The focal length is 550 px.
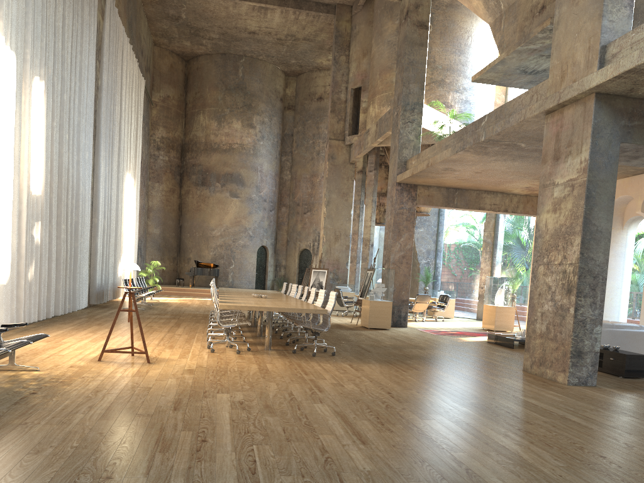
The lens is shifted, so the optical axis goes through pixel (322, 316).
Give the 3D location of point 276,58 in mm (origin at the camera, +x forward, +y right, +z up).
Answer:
(26681, -2201, 12428)

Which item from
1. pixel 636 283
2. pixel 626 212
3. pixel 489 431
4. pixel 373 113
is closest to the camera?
pixel 489 431

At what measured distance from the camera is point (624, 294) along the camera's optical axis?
34.6 meters

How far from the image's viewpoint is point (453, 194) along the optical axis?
14978mm

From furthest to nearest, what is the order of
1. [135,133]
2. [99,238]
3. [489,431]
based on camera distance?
[135,133], [99,238], [489,431]

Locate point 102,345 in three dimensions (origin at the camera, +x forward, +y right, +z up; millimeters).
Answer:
(8414, -3336, -447)

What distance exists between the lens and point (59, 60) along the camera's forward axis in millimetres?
10985

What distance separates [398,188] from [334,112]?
8055 millimetres

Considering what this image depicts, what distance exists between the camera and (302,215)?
2857 centimetres

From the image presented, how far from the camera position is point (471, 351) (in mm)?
10528

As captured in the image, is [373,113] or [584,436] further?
[373,113]

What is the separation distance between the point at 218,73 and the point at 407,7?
14.5 metres

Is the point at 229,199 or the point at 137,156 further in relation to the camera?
the point at 229,199

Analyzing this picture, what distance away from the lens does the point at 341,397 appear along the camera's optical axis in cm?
584

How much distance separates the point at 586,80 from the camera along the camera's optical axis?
23.3ft

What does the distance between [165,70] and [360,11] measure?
10.7 meters

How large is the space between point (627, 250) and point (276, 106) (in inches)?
915

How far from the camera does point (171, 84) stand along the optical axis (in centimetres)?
2681

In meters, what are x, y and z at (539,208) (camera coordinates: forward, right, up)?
(8.28, 3.27, 1.61)

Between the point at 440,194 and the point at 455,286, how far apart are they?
2361 centimetres

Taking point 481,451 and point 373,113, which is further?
point 373,113

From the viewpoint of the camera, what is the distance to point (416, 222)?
21569 mm

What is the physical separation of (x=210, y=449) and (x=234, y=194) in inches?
959
